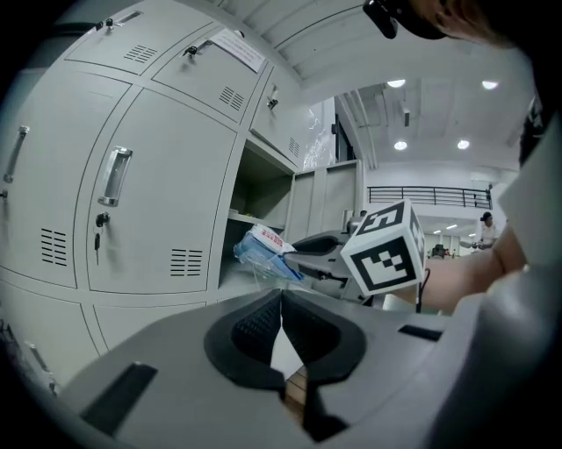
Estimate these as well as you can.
1. Need depth of the packet near <262, 250> from the camera. (in centimeters) No need to be exact. Format: JSON
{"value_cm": 23}
2. How far back from the lens is the point at <395, 236> in centimeters? No need to be exact. Format: JSON
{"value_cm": 9}
3. What's the distance to the point at <332, 197> from the camera position in centimeters? No need to be exact. Format: JSON
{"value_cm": 40}
4. what depth is the point at <194, 128> at
(in centimeters) No need to be exact. Format: JSON
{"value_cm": 23}
